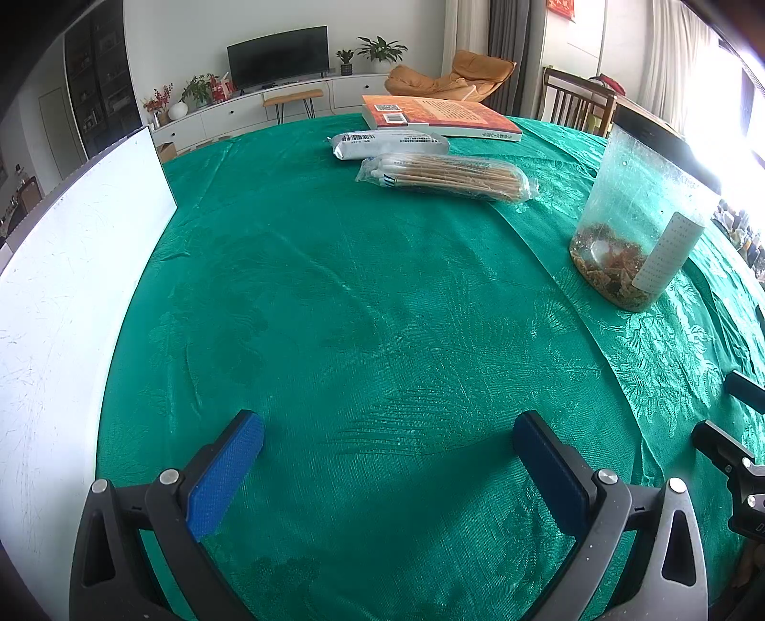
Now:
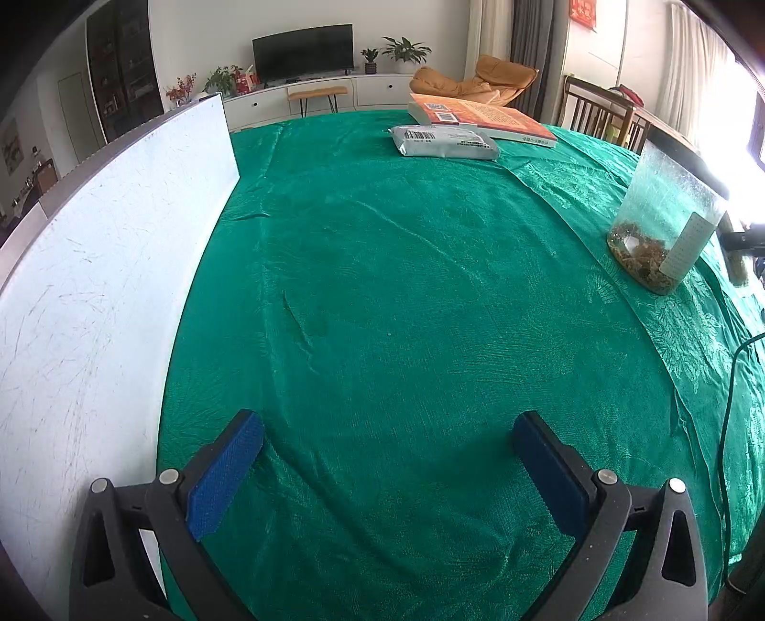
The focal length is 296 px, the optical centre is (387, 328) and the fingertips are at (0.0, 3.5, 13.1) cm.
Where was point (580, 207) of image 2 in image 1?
[539, 208]
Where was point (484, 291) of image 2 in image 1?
[389, 335]
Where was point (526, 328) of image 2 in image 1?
[436, 383]
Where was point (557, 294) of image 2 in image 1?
[488, 330]
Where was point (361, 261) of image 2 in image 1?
[259, 306]
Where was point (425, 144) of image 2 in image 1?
[363, 144]
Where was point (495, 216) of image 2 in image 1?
[424, 233]
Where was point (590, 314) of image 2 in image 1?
[532, 353]
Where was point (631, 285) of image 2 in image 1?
[597, 304]
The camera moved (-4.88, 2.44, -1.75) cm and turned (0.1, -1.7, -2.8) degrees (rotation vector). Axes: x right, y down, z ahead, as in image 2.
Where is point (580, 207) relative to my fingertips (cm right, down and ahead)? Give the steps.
In image 1: (539, 208)
Lens distortion: too large to triangulate
Depth by eye ~ 22.6 cm
Right of the camera ~ 19.0 cm
Down from the camera ~ -11.9 cm
Offset = (right, down, depth) - fingertips = (19.0, -11.9, 22.6) - (0.0, 3.5, 13.1) = (19.0, -15.4, 9.5) cm
Between the fingers? no
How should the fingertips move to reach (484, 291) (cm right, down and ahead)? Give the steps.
In image 1: (389, 335)
Lens distortion: small
Without the rotation = (389, 335) rotated by (-0.1, 1.7, 2.8) degrees = (397, 336)
Parallax in x = 397 - 484 = -87 px
Pixels from centre = 397 - 387 = 10 px
Depth = (focal length * move right - pixels from centre * move ahead) / parallax = (296 * (-4.88) - 10 * (-1.75)) / (-87) = (-1444.48 - (-17.5)) / (-87) = -1426.98 / (-87) = 16.4 cm
Right of the camera ~ 5.6 cm
Down from the camera ~ -2.1 cm
Offset = (right, down, depth) - fingertips = (5.6, -2.1, 16.4) - (0.0, 3.5, 13.1) = (5.6, -5.6, 3.3) cm
Between the fingers? no
